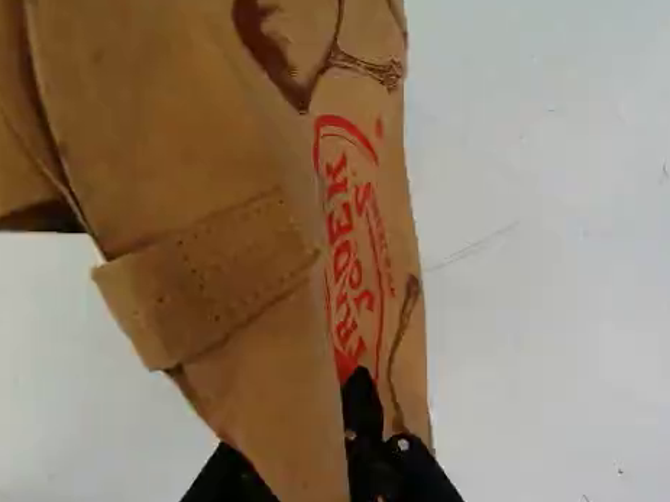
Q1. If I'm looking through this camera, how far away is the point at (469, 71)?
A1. 35.1 cm

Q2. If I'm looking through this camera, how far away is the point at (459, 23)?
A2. 34.5 cm

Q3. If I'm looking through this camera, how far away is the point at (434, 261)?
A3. 37.5 cm

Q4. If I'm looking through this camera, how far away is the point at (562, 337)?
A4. 40.3 cm

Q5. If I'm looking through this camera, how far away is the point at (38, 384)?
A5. 36.1 cm

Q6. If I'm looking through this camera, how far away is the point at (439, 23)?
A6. 34.3 cm

